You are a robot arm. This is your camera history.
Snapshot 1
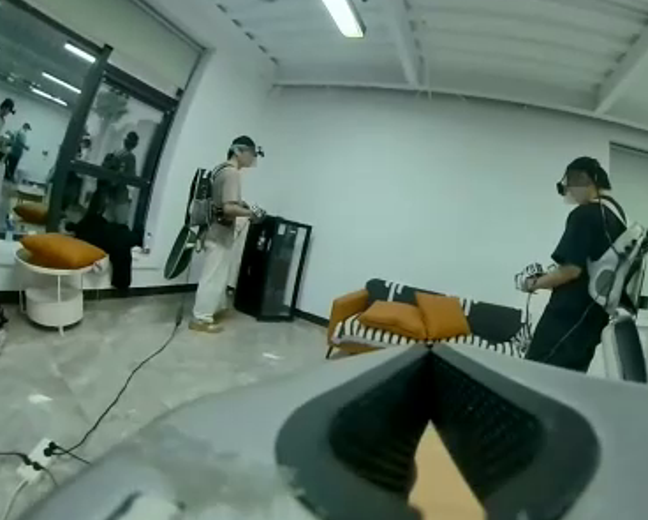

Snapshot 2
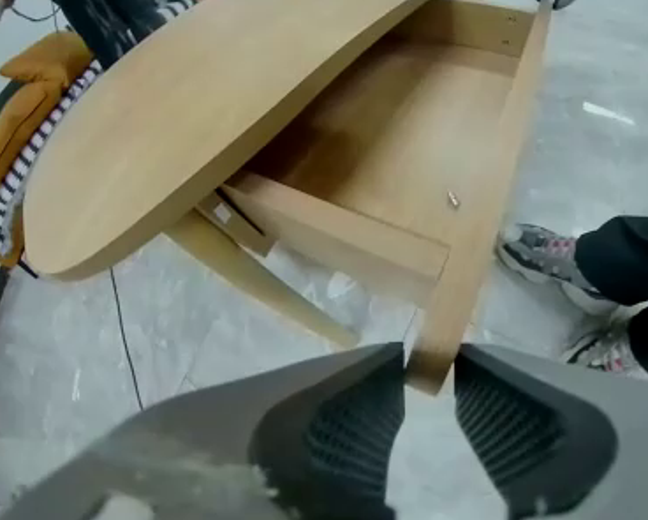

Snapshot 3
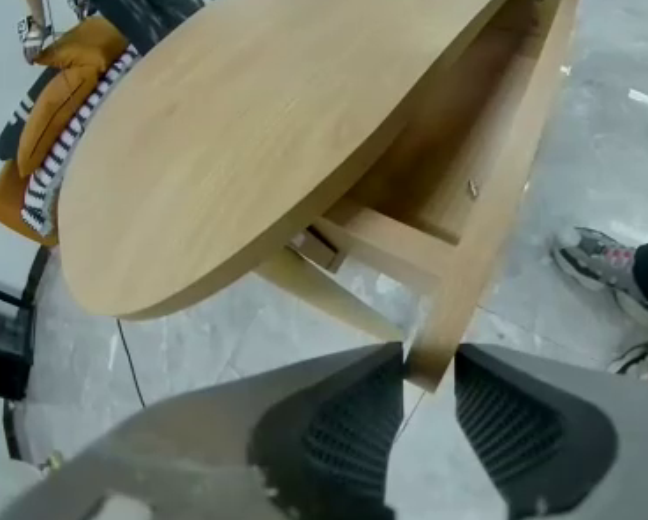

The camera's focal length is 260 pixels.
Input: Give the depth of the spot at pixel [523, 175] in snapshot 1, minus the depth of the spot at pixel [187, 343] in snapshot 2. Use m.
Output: 1.15
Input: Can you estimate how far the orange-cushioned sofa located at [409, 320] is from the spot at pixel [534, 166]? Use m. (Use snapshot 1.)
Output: 1.76
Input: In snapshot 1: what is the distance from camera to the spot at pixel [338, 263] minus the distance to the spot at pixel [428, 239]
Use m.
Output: 0.46
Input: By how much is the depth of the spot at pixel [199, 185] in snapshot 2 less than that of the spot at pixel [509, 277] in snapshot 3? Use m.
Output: 0.29
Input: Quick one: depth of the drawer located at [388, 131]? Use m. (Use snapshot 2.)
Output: 0.21
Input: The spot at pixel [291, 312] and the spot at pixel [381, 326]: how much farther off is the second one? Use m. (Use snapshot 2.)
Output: 0.16
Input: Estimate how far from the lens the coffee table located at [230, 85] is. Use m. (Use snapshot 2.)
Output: 0.16
